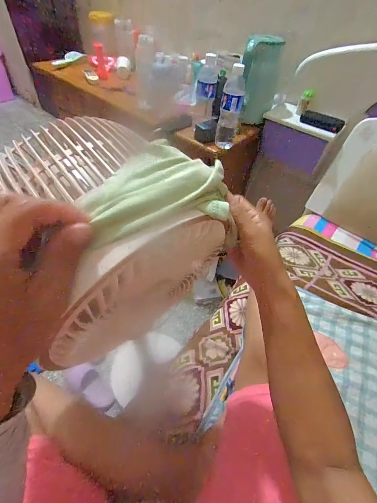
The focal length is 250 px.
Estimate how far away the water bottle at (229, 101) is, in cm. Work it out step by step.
Opposite edges: (239, 63), (223, 149)
Actual size parallel to the image plane ~ 27.0 cm
Size in the image = sqrt((239 - 223)**2 + (149 - 63)**2) = 87 px
Depth = focal length * actual size / size in the image = 250 * 27.0 / 87 = 77.6 cm
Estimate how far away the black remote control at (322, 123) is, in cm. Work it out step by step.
Opposite edges: (300, 114), (342, 128)
Actual size parallel to the image plane ~ 15.2 cm
Size in the image = sqrt((342 - 300)**2 + (128 - 114)**2) = 44 px
Depth = focal length * actual size / size in the image = 250 * 15.2 / 44 = 86.4 cm
